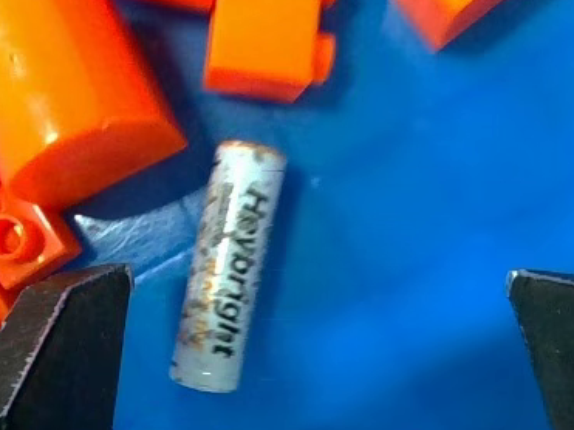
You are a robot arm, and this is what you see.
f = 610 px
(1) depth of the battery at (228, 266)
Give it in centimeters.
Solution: 10.8 centimeters
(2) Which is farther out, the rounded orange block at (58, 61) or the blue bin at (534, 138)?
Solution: The blue bin
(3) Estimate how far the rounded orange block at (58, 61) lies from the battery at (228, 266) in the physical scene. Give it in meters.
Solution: 0.043 meters
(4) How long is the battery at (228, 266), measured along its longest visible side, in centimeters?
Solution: 4.4 centimeters
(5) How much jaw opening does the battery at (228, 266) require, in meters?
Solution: 0.013 meters
